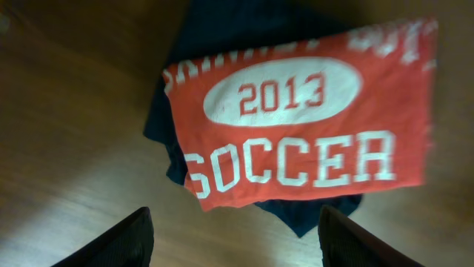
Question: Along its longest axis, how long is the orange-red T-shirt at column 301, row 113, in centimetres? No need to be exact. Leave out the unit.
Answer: 26

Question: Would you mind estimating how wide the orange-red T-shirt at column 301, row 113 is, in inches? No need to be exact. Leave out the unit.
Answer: 6

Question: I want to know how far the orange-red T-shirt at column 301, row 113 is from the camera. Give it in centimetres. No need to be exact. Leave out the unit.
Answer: 24

